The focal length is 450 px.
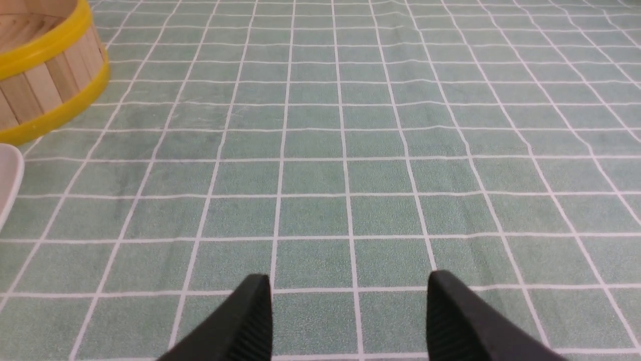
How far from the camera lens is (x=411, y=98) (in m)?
0.41

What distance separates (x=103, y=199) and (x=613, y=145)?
0.38 m

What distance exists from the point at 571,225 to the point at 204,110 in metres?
0.29

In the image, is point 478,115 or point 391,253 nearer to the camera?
point 391,253

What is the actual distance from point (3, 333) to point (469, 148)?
0.32 meters

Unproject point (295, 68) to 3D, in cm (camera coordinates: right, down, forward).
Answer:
(-3.4, -11.8, 44.7)

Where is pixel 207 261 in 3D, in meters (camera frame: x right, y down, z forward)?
(-0.073, 0.043, 0.268)

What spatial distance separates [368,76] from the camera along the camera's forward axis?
1.431 feet

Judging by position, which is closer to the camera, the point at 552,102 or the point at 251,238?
the point at 251,238

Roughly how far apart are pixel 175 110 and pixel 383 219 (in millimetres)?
210

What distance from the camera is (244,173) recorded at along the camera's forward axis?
1.076 ft

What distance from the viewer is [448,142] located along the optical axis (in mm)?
359

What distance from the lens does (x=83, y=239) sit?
281 millimetres

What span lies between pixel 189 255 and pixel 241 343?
197mm

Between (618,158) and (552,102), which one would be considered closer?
(618,158)

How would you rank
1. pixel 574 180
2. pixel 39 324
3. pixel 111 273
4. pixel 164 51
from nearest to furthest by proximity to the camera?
pixel 39 324
pixel 111 273
pixel 574 180
pixel 164 51

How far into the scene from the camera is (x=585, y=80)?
43.4 centimetres

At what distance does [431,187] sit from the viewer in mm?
320

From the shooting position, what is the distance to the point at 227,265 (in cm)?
26.7

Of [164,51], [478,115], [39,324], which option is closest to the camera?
[39,324]

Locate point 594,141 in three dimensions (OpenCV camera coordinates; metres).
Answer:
(0.210, -0.038, 0.363)

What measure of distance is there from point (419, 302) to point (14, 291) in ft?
0.73

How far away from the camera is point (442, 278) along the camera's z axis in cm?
11.0
